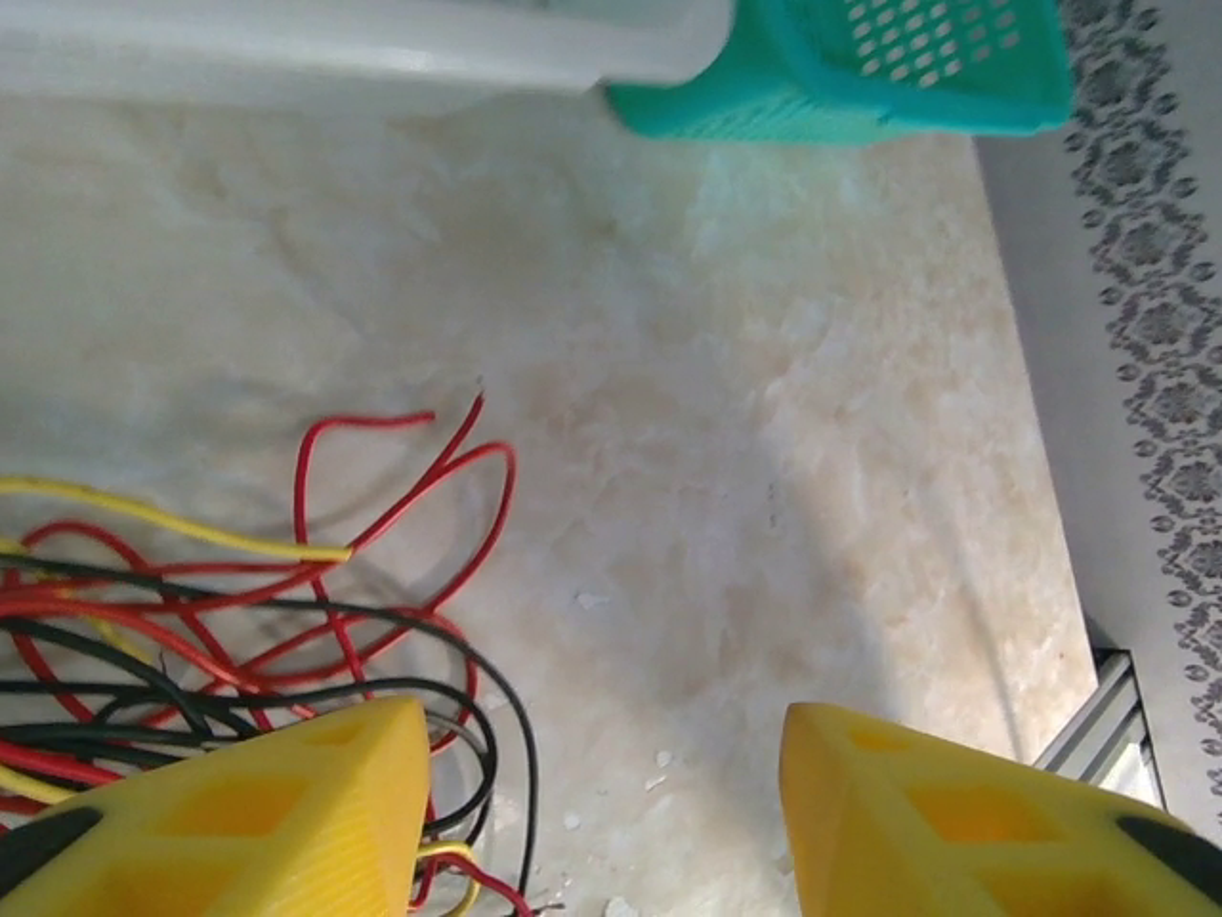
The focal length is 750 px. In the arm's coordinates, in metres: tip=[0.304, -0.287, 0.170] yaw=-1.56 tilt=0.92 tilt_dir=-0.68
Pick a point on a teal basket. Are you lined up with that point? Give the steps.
Teal basket: at (812, 71)
Going straight down, the gripper lands at: (256, 671)
Error right in the picture ≈ 0.116 m
Error up in the picture ≈ 0.183 m
Picture right, in the arm's axes = (cos(yaw), sin(yaw)) = (cos(-1.56), sin(-1.56)) = (0.011, -1.000)
Picture up, in the arm's axes = (-sin(yaw), cos(yaw)) = (1.000, 0.011)
Move = error right · picture right + error up · picture up = 0.116 · (0.011, -1.000) + 0.183 · (1.000, 0.011) = (0.184, -0.114) m
Goal = tip + move = (0.304, -0.287) + (0.184, -0.114) = (0.488, -0.401) m
Distance to move = √(0.184² + (-0.114)²) = 0.216 m
Lined up (within 0.02 m)? 0.216 ≥ 0.02, so no
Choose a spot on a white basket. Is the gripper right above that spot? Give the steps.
White basket: at (388, 56)
Going straight down, the gripper lands at: (256, 671)
Error right in the picture ≈ -0.016 m (measured in the arm's xy plane; from this camera angle, the point appears right of the landing spot)
Error up in the picture ≈ 0.122 m
Picture right, in the arm's axes = (cos(yaw), sin(yaw)) = (cos(-1.56), sin(-1.56)) = (0.011, -1.000)
Picture up, in the arm's axes = (-sin(yaw), cos(yaw)) = (1.000, 0.011)
Move = error right · picture right + error up · picture up = -0.016 · (0.011, -1.000) + 0.122 · (1.000, 0.011) = (0.122, 0.017) m
Goal = tip + move = (0.304, -0.287) + (0.122, 0.017) = (0.426, -0.270) m
Distance to move = √(0.122² + 0.017²) = 0.123 m
Lined up (within 0.02 m)? 0.123 ≥ 0.02, so no
